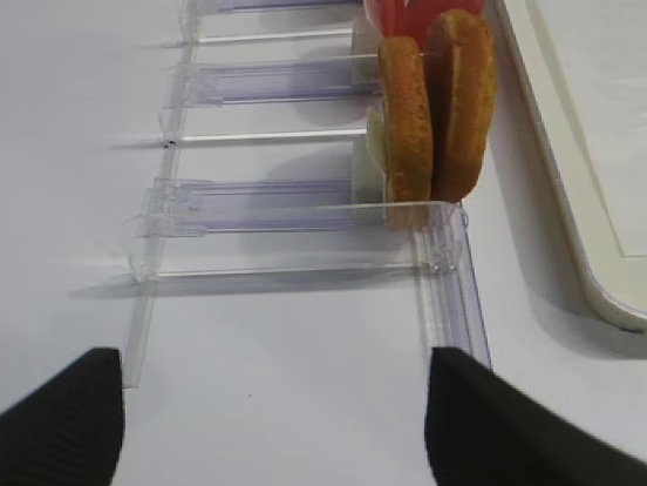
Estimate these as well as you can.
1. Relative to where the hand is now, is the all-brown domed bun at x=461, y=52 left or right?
The answer is right.
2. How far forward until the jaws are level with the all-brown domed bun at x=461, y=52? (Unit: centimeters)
Around 17cm to go.
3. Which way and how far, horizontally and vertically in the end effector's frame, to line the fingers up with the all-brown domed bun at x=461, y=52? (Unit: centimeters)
It's 8cm to the right and 6cm up in the gripper's frame.
